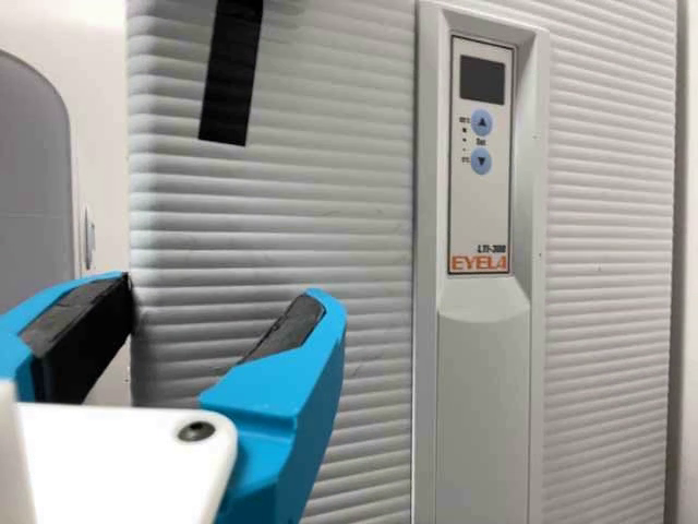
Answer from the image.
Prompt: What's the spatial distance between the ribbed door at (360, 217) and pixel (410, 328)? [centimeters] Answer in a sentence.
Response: The distance is about 5.2 centimetres.

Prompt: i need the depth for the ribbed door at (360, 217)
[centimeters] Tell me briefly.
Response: 19.7 centimetres.

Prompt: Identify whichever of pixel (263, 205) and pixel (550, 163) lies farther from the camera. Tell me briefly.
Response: Pixel (550, 163), by depth.

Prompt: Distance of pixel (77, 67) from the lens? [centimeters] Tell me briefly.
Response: Close to 52.1 centimetres.

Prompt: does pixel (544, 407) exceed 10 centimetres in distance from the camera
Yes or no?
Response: Yes.

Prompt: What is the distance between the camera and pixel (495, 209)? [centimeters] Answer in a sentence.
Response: The camera is 22.3 centimetres from pixel (495, 209).

